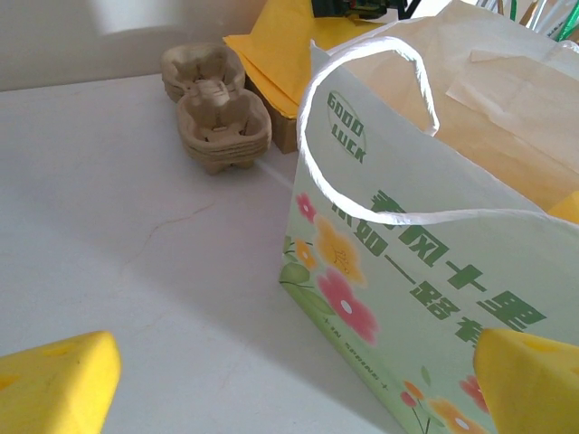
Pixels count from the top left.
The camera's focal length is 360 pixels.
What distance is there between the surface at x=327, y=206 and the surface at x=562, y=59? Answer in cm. 15.2 cm
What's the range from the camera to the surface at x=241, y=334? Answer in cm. 33.9 cm
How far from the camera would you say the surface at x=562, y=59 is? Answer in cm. 19.3 cm
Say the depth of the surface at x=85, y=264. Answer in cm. 36.1 cm
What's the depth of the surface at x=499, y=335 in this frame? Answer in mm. 85 mm
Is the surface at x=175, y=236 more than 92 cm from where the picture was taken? No
